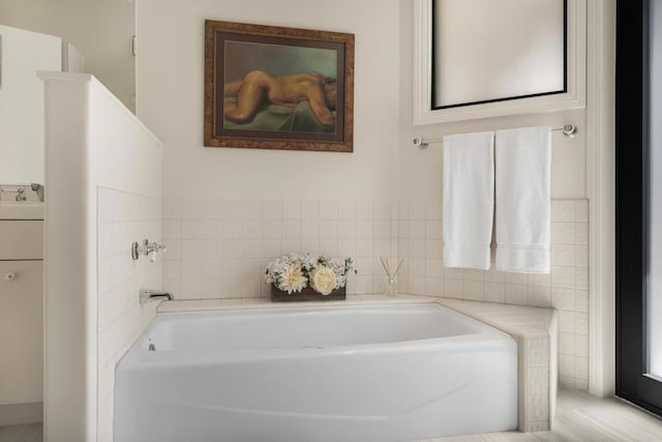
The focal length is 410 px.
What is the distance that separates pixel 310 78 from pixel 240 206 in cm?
90

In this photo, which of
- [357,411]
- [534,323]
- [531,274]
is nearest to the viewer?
[357,411]

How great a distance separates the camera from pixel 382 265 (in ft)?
8.75

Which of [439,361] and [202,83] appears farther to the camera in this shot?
[202,83]

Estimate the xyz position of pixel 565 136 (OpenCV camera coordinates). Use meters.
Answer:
(1.23, -0.44, 2.15)

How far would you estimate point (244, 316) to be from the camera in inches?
85.7

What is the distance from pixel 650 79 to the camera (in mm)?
1907

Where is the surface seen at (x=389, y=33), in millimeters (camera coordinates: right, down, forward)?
(376, -1205, 2648)

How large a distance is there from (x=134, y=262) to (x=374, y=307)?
1281mm

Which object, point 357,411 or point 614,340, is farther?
point 614,340

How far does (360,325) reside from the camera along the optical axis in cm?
229

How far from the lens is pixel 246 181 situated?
2.47m

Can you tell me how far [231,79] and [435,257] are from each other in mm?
1635

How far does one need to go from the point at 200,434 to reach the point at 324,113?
1.84m

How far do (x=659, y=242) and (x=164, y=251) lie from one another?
249cm

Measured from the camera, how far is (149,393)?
4.71 feet

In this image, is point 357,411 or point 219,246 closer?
point 357,411

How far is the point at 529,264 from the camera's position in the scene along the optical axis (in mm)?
2150

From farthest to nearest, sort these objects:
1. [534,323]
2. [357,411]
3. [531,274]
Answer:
[531,274] > [534,323] > [357,411]

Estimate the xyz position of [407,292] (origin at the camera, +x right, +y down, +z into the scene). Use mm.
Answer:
(487, 457, 2635)

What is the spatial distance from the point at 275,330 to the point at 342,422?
73 cm

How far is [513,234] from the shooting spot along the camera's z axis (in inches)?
86.2

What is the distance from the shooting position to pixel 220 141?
241 cm
